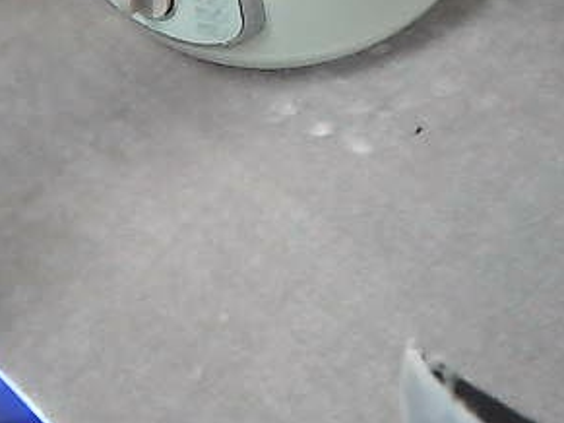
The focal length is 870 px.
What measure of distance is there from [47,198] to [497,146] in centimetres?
25.4

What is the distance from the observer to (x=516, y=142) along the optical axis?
0.498 m

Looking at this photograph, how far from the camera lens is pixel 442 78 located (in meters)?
0.517

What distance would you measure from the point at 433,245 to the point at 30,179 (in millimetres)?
230

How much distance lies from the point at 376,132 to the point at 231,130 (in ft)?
0.271

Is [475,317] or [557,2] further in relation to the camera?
[557,2]

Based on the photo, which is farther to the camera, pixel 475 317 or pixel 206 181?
pixel 206 181

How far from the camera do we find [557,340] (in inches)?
17.78

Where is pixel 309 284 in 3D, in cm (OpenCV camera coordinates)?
(1.4, 3.9, 46.7)

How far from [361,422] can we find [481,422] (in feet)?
1.094

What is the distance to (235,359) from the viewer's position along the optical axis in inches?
17.75

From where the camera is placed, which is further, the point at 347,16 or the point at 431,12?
the point at 431,12

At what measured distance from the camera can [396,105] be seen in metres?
0.511

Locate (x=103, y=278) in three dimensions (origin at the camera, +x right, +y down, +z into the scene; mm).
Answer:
(-97, 37, 471)

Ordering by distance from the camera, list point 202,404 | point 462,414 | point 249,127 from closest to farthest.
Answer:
point 462,414 → point 202,404 → point 249,127

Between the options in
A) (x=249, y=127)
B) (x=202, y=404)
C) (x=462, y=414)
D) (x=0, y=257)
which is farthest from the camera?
(x=249, y=127)

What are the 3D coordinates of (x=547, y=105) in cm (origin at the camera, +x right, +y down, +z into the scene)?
(14.6, -5.9, 50.7)

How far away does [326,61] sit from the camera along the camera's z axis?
1.651 feet

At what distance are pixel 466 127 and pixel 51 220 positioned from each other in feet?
0.786

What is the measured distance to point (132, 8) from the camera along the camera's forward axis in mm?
450

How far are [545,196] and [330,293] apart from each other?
0.413 ft

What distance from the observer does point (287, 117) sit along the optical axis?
51.0 cm

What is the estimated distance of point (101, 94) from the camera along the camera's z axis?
20.54 inches
